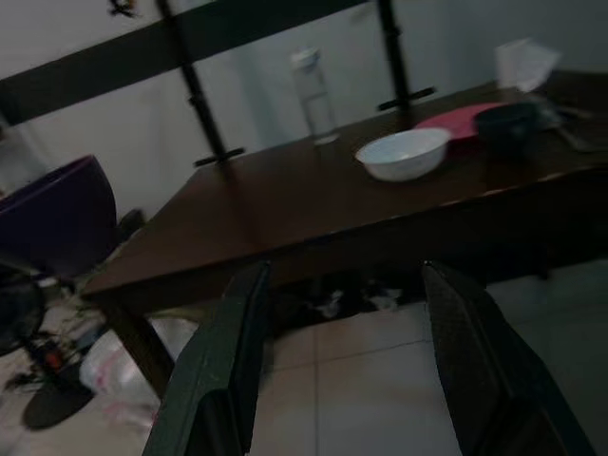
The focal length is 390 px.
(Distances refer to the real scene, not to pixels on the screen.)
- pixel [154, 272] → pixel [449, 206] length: 414 mm.
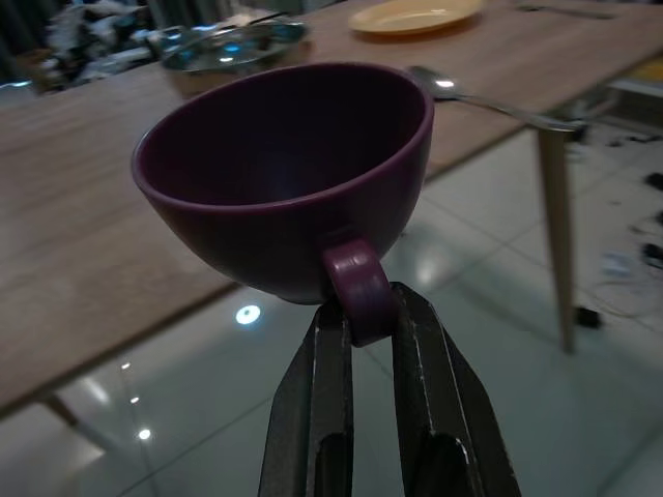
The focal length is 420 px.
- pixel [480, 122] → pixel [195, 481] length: 832 mm.
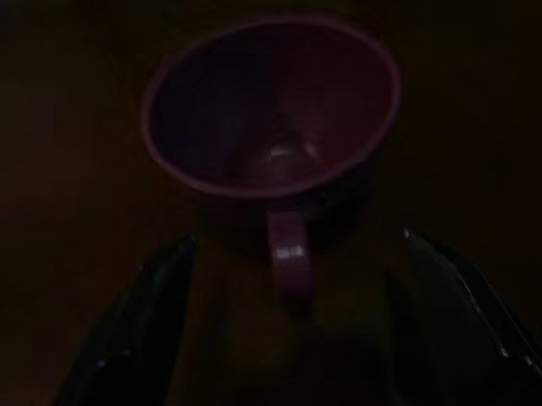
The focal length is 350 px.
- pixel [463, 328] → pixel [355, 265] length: 79 mm.
